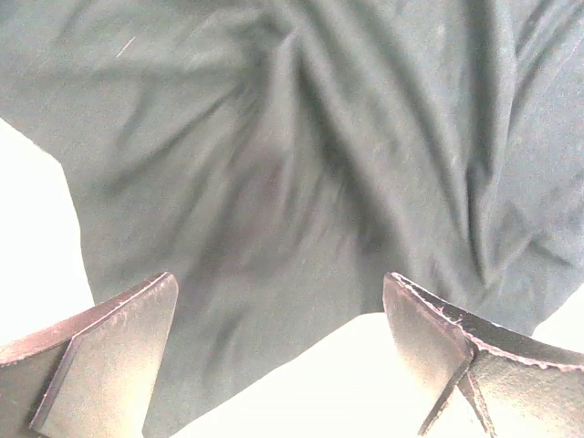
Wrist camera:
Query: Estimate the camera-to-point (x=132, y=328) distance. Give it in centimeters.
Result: Approximately 10.7 cm.
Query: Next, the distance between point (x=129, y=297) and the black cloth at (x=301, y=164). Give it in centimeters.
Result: Close to 15.2 cm.
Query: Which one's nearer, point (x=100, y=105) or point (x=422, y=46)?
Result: Point (x=100, y=105) is closest.
